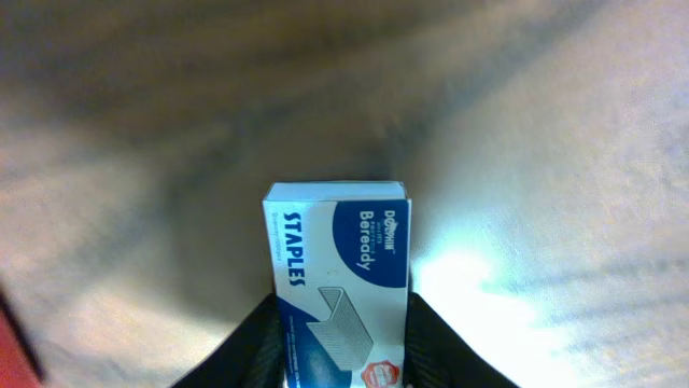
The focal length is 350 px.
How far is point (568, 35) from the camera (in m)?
0.07
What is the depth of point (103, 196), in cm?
8.5
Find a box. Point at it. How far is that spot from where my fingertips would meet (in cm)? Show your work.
Where the fingertips would meet: pixel (340, 321), depth ≈ 9.5 cm
Box: pixel (336, 221), depth ≈ 7.3 cm
Ahead = object depth − fingertip depth = 7.3 − 9.5 = -2.2 cm
Right of the fingertips ≈ -0.1 cm
Down from the fingertips ≈ -2.9 cm
Total distance = √(ahead² + right² + down²) = √((-2.2)² + (-0.1)² + (-2.9)²) = 3.6 cm
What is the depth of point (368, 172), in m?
0.08
